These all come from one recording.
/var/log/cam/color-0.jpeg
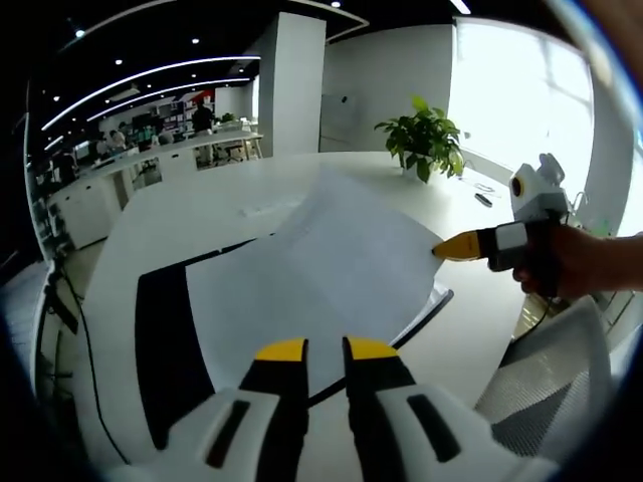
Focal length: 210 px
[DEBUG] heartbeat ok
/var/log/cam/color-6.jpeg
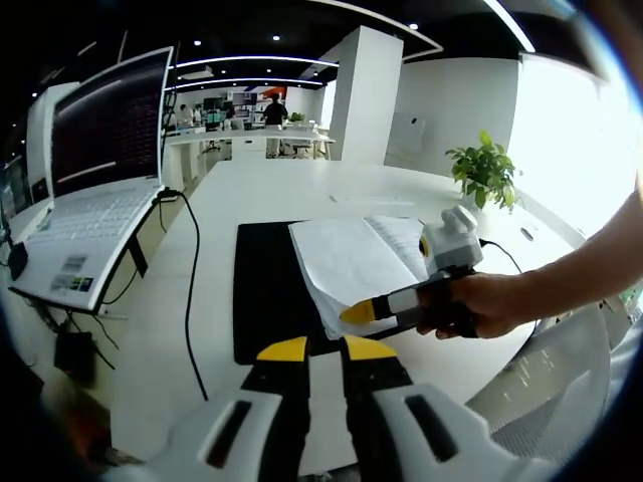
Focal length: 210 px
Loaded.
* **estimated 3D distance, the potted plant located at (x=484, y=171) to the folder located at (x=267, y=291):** 3.2 feet.
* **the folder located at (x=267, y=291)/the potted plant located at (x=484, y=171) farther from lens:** The potted plant.
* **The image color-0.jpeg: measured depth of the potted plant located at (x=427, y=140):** 2.3 feet.
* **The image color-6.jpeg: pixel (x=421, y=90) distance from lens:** 8.6 feet.
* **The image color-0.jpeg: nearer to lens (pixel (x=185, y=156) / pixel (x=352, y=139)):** Pixel (x=185, y=156).
